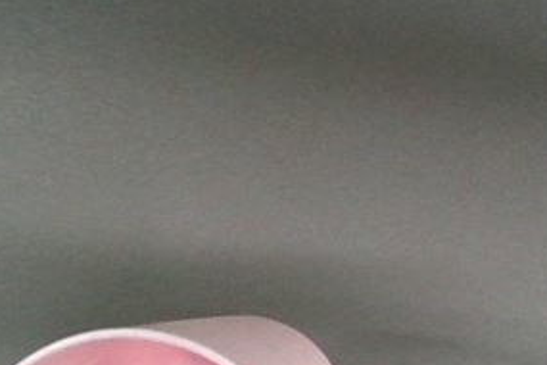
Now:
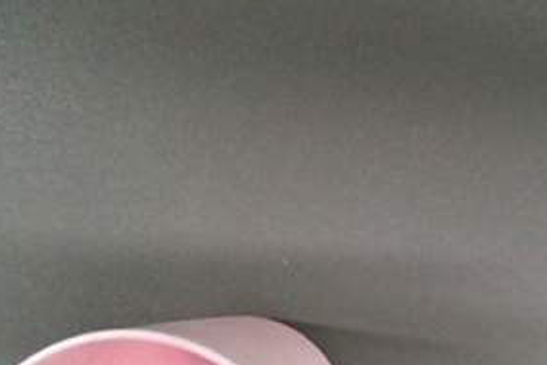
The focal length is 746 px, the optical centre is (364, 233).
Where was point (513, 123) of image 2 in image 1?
[503, 118]
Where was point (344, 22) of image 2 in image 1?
[366, 29]
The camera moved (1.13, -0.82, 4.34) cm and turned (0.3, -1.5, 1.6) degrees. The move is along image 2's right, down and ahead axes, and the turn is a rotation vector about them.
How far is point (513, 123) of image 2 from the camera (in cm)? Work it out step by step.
Match in image 1: (503, 118)
Lens distortion: small
Without the rotation = (503, 118) rotated by (-0.3, 1.5, -1.6) degrees = (520, 117)
Shift in x = 520 - 513 = 7 px, too small to triangulate
Depth ≈ 21.1 cm
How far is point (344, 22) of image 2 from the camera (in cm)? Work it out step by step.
Match in image 1: (366, 29)
Lens distortion: small
Without the rotation = (366, 29) rotated by (-0.3, 1.5, -1.6) degrees = (380, 33)
Shift in x = 380 - 344 = 36 px
Pixels from centre = 380 - 364 = 16 px
Depth = (focal length · move right - pixels from centre · move ahead) / shift = (746 · 1.13 - 16 · 4.34) / 36 = (842.98 - 69.44) / 36 = 773.54 / 36 = 21.5 cm
